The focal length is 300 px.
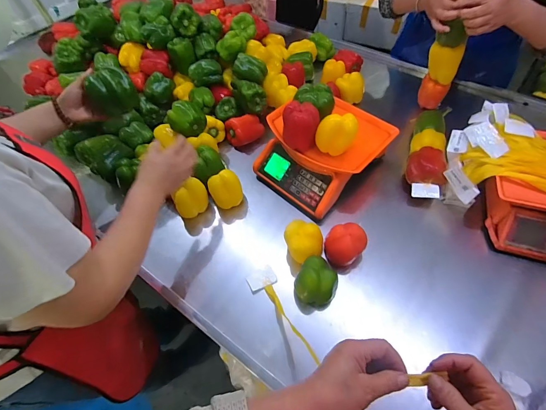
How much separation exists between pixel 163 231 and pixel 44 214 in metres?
0.406

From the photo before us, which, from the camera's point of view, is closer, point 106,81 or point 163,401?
point 106,81

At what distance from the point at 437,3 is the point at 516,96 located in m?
0.510

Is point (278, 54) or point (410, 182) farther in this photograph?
point (278, 54)

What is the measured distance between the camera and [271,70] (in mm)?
998

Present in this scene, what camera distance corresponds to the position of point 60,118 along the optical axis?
0.716 meters

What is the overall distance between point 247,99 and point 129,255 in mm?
538

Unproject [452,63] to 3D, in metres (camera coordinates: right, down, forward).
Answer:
(0.504, -0.396, 0.817)

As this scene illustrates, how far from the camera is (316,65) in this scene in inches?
45.92

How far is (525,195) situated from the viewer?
0.603m

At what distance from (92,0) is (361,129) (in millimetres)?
1485

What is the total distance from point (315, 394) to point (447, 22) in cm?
84.6

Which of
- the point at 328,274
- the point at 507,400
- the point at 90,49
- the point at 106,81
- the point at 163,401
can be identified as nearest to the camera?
the point at 507,400

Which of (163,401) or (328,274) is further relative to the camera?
(163,401)

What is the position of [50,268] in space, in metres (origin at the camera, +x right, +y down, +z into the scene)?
(-0.247, 0.070, 0.352)

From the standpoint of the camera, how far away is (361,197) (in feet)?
2.759

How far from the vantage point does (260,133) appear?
0.909m

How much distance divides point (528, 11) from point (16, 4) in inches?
84.28

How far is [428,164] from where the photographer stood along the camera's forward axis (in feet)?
2.367

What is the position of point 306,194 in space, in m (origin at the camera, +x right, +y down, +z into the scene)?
(0.084, -0.026, 0.745)

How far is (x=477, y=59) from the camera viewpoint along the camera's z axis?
0.952 m

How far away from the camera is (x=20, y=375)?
1.641 feet

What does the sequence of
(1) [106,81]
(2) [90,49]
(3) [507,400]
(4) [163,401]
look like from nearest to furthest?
(3) [507,400] < (1) [106,81] < (2) [90,49] < (4) [163,401]
